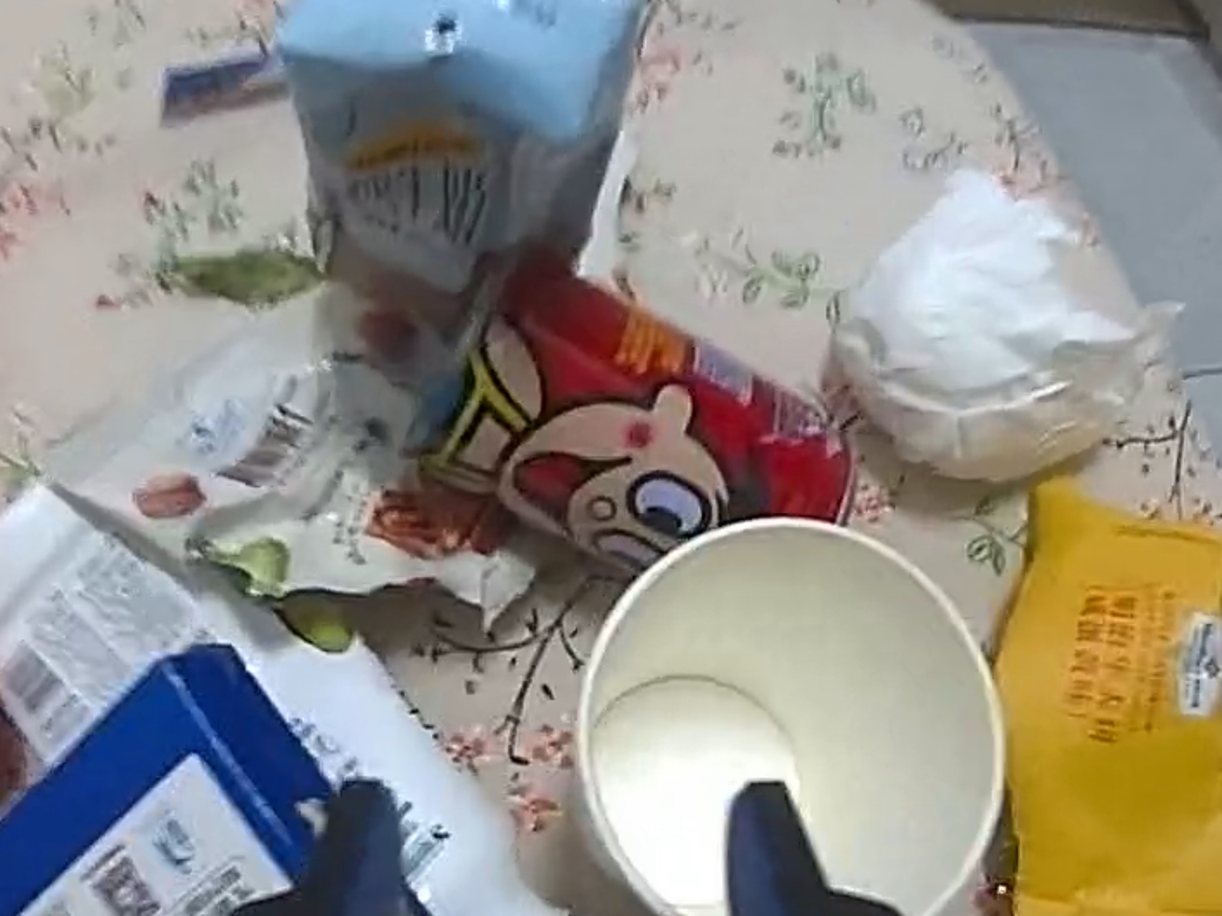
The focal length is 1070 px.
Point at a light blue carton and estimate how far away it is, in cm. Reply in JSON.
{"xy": [460, 111], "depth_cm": 14.6}
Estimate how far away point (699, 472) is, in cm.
20.2
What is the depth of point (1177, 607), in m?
0.212
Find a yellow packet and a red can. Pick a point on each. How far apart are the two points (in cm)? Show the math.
Yellow packet: at (1124, 731), depth ~ 21.0 cm
Red can: at (649, 450), depth ~ 20.0 cm
Gap in the image plane ~ 12.3 cm
Depth gap = 21.0 - 20.0 = 1.0 cm
Distance = sqrt(gap in the image plane**2 + depth gap**2) = sqrt(12.3**2 + 1.0**2) = 12.3 cm
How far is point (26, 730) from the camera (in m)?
0.200
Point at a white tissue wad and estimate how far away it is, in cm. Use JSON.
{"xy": [987, 327], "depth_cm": 22.8}
